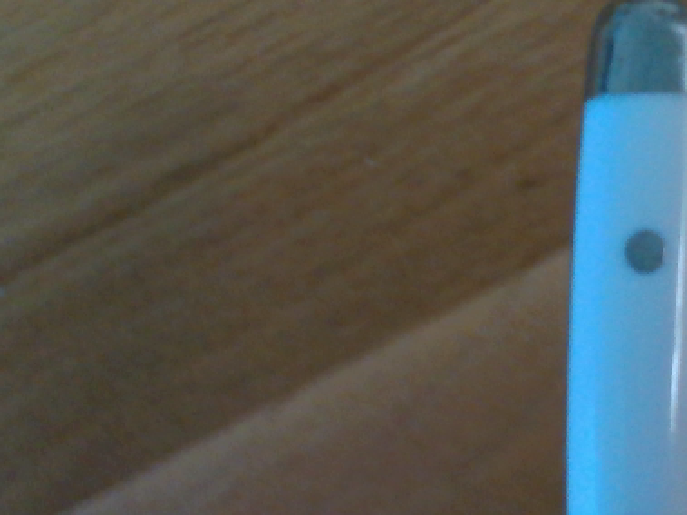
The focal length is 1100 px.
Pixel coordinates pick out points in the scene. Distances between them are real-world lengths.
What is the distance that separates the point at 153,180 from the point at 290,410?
0.05 m

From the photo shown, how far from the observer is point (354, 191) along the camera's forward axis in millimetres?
211

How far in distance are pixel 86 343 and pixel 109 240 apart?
0.02 m

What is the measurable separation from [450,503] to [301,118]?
0.08 metres

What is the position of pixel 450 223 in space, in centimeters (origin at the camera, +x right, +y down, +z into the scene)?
(2.0, -0.6, 20.9)

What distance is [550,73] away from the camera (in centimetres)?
21.0

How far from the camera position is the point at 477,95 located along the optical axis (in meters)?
0.21

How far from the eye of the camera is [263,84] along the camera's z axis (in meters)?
0.21

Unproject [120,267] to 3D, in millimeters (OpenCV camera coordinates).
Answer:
(-43, 2, 211)

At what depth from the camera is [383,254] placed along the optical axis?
209mm

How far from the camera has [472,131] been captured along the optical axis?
210 millimetres

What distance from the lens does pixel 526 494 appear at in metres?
0.20

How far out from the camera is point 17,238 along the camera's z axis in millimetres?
213

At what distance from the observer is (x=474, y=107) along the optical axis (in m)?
0.21

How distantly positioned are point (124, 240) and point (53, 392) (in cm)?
3.2

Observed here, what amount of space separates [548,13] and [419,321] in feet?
0.21

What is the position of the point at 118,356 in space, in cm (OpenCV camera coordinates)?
(-4.3, 1.9, 21.0)
